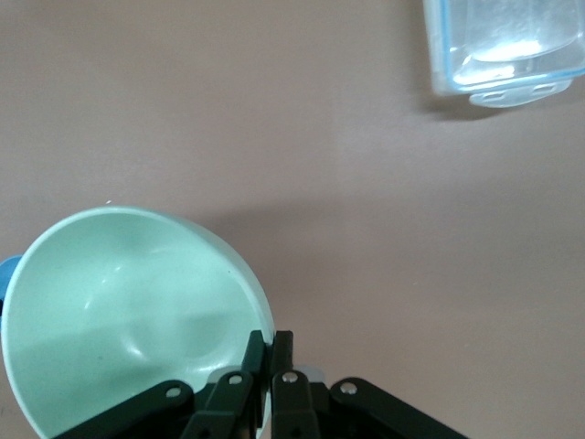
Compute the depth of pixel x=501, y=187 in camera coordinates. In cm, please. Roughly 39.5 cm.
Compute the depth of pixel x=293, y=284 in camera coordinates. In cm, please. Roughly 45.3 cm.
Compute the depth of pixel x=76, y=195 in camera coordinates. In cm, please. Roughly 48.3 cm.
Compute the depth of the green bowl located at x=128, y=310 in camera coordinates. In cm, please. Roughly 18.3 cm.
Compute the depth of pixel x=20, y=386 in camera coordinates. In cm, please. Roughly 14.8 cm.
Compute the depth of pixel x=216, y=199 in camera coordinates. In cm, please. Roughly 45.1 cm.
